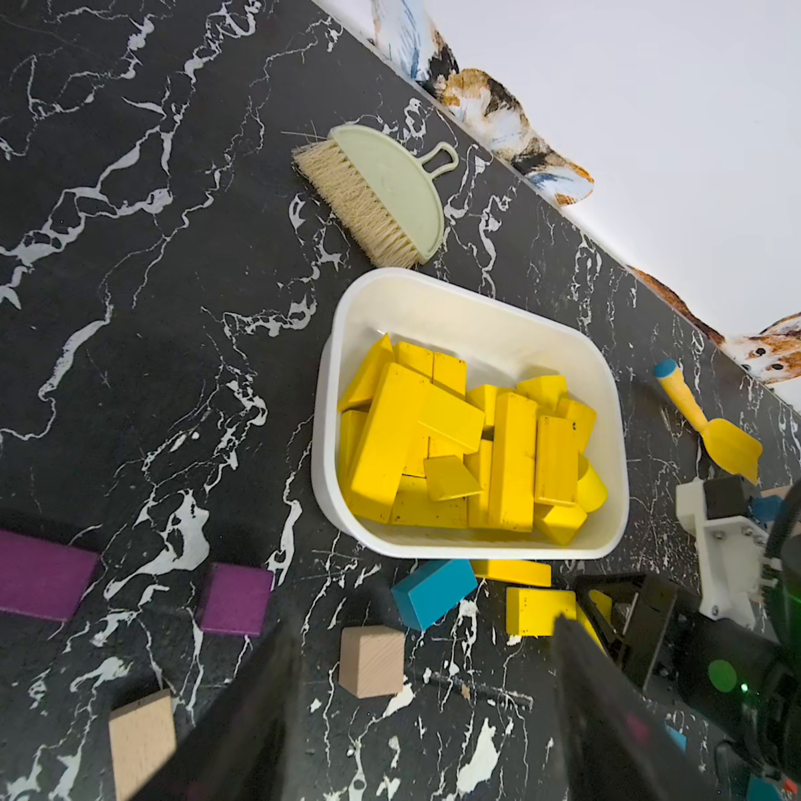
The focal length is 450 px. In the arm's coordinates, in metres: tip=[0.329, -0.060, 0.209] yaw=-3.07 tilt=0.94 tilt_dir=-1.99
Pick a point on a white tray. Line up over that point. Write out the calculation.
White tray: at (468, 305)
Going straight down, the gripper lands at: (252, 593)
Offset right in the picture ≈ 0.119 m
Offset up in the picture ≈ 0.173 m
Picture right, in the arm's axes = (cos(yaw), sin(yaw)) = (cos(-3.07), sin(-3.07)) = (-0.997, -0.072)
Picture up, in the arm's axes = (-sin(yaw), cos(yaw)) = (0.072, -0.997)
Move = offset right × picture right + offset up × picture up = 0.119 × (-0.997, -0.072) + 0.173 × (0.072, -0.997) = (-0.106, -0.181) m
Target = tip + move = (0.329, -0.060) + (-0.106, -0.181) = (0.223, -0.241) m
Length of the move = √((-0.106)² + (-0.181)²) = 0.210 m
Lined up before moving (within 0.02 m)? 0.210 ≥ 0.02, so no
